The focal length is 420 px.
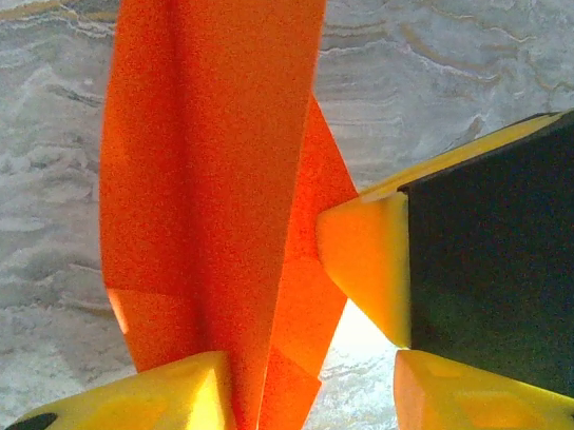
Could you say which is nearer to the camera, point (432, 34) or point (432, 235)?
point (432, 235)

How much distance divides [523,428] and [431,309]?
0.026m

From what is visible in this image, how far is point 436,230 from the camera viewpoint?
0.260 feet

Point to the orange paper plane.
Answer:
[216,176]

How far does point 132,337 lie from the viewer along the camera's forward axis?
10.7 centimetres

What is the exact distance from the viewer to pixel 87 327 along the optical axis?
4.41 inches

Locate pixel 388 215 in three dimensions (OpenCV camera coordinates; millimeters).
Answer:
(21, 0, 83)

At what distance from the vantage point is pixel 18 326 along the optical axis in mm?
106

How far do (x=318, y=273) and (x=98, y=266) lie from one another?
59 mm

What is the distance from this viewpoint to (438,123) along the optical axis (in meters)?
0.154

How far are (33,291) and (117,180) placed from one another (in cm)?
3.5

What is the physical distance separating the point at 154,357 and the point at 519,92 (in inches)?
6.75

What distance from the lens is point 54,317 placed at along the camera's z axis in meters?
0.109

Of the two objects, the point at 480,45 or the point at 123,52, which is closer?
the point at 123,52

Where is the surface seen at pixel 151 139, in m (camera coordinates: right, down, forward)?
(-0.034, -0.019, 0.105)

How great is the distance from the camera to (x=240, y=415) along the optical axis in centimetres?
9.7

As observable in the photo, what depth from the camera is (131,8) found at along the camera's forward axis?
0.103m

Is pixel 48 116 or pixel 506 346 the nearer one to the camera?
pixel 506 346
